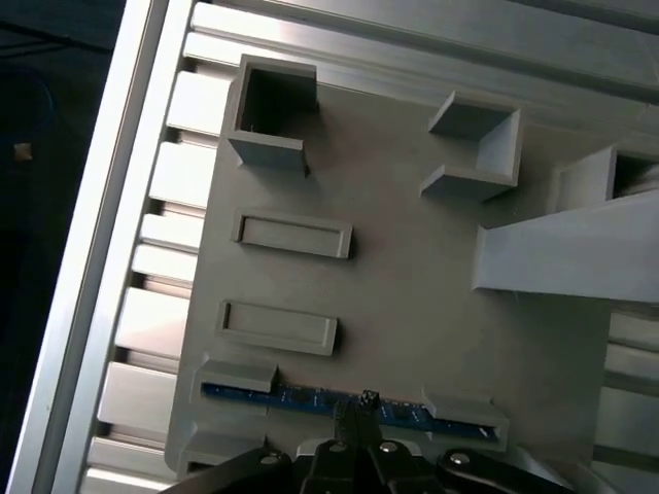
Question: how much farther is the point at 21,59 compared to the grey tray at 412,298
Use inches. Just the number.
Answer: 32.7

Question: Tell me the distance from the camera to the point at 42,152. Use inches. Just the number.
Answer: 40.3

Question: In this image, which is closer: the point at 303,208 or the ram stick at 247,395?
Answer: ram stick at 247,395

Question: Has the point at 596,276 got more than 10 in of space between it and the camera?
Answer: No.

